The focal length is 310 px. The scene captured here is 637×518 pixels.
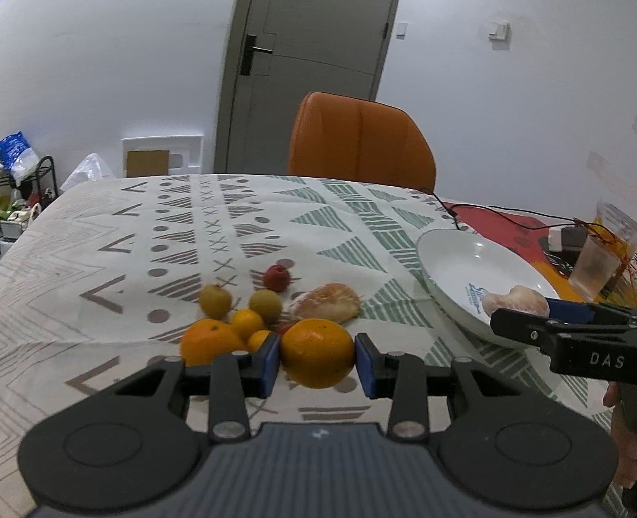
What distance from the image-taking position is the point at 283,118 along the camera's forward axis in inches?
62.00

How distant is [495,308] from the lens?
183 millimetres

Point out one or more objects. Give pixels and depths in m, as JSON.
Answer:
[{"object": "bread", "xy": [329, 302], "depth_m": 0.254}, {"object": "red berry", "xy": [277, 277], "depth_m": 0.269}, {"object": "chair", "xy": [359, 140], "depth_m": 0.825}, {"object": "cloth", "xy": [96, 256], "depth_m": 0.257}]

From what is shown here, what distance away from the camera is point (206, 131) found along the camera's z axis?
1.478 m

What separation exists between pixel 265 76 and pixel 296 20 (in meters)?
0.370

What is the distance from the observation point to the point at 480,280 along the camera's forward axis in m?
0.349

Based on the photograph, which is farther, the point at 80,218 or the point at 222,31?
the point at 222,31

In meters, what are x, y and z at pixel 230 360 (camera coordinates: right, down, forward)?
(-0.029, 0.033, 0.094)

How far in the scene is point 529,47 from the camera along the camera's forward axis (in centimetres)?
67.7

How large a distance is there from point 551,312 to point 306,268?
0.786 feet

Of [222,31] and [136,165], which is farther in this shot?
[136,165]

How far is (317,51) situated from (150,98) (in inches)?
36.47

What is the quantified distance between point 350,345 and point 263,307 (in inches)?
4.36

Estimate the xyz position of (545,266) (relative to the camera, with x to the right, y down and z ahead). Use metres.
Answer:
(0.442, 0.012, 0.476)

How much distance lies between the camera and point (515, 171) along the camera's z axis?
86.3 centimetres

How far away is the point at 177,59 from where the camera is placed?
1.197 meters

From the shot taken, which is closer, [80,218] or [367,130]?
[80,218]

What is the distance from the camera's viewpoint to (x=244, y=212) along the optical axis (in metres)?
0.382
